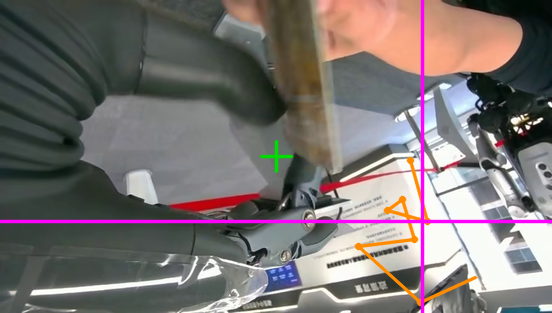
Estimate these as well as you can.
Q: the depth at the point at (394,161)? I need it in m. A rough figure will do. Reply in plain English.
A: The scene depth at the point at (394,161) is 3.4 m.
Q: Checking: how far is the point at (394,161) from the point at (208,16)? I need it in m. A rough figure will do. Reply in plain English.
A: From the point at (394,161) to the point at (208,16) it is 2.9 m.
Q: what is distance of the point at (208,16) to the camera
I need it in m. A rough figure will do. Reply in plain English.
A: From the viewpoint of this photo, the point at (208,16) is 1.2 m away.
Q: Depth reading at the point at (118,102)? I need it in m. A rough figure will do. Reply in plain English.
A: Seen from the camera, the point at (118,102) lies at a depth of 1.5 m.
